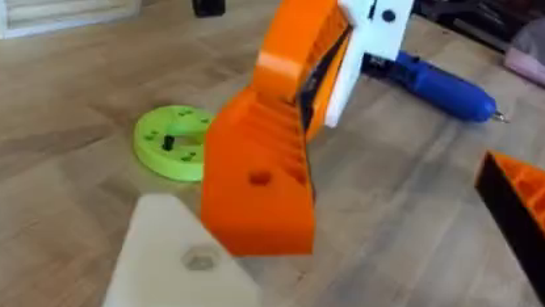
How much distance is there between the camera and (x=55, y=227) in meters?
0.337

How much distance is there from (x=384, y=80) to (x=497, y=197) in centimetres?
53.1

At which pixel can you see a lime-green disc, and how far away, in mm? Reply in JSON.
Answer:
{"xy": [172, 139], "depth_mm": 406}

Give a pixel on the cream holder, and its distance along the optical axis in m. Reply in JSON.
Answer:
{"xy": [172, 284], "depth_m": 0.105}

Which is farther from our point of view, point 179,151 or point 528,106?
point 528,106

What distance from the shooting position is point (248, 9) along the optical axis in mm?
752

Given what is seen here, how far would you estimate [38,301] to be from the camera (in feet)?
0.959

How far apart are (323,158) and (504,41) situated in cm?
157.7

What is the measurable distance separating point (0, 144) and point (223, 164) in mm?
308

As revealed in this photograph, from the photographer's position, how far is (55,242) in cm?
32.8

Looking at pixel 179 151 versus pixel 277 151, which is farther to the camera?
pixel 179 151

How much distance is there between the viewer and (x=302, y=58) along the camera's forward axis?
0.189 m

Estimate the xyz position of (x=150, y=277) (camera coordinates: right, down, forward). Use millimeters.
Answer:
(-27, 28, 107)

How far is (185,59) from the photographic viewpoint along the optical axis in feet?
1.886

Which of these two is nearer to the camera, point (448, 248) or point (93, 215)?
point (93, 215)

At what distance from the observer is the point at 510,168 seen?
15.6 cm

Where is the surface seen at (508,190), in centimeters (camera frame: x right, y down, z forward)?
(7.4, 1.2, 15.3)

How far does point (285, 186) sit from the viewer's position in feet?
0.483

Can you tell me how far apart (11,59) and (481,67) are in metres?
0.706
